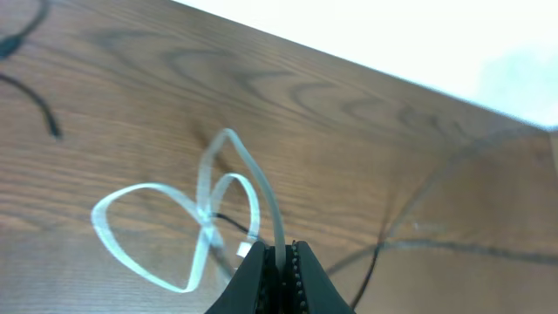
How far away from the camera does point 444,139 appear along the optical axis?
2.008 ft

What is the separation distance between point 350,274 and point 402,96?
37.3cm

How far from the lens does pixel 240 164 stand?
418 millimetres

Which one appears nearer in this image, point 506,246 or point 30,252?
point 30,252

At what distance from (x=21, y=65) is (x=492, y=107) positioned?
91.6 cm

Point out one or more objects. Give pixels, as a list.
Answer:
- white cable [228,135]

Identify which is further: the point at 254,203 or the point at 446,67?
the point at 446,67

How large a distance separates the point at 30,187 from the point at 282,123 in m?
0.33

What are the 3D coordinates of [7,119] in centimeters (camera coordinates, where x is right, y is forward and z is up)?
(-31.3, 32.1, 4.3)

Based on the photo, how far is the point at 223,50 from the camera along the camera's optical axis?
17.79 inches

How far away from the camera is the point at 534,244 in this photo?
65.0 centimetres

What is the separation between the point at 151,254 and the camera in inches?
13.65

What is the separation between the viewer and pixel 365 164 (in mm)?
510

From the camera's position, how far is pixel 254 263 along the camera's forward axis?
2.96 inches

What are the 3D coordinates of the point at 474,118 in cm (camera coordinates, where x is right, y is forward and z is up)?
(46.5, 67.5, 9.4)

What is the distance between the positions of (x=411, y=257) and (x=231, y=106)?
406 millimetres

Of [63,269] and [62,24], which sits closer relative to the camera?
[63,269]

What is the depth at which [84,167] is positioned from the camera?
0.34 metres
